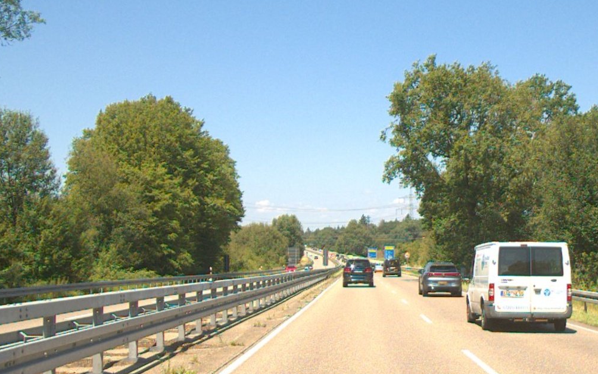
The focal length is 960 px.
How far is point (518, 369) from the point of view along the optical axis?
1399cm

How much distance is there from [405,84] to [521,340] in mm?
59946

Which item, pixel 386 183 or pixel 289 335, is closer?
pixel 289 335

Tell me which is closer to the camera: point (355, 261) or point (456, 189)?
point (355, 261)

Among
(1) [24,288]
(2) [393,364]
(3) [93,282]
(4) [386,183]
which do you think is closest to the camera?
(2) [393,364]

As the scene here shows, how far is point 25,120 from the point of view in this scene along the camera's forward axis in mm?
57900

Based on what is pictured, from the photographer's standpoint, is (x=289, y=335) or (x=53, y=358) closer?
(x=53, y=358)

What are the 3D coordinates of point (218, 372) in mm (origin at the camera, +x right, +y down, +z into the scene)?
(-1149, 2524, 13750)

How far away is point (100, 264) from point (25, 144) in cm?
1482

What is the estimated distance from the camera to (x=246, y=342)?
19141 mm

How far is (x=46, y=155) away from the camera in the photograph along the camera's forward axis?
188 feet

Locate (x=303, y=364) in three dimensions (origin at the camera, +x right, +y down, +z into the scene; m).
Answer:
(0.07, 2.63, 14.88)

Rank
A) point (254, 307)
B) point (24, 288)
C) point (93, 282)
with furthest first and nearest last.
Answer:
1. point (93, 282)
2. point (24, 288)
3. point (254, 307)

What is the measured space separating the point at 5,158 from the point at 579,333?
133 feet

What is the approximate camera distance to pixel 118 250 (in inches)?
2957

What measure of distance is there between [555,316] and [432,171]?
56.9 meters

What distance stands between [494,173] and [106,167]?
30123 mm

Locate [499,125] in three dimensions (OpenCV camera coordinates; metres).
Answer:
(15.52, -4.59, 73.83)

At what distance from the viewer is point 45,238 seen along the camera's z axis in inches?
2118

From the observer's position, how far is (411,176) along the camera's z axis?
78156 millimetres

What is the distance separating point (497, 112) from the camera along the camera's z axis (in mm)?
74612

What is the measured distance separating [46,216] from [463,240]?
32807 mm

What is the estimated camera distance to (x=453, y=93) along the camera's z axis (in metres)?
72.5
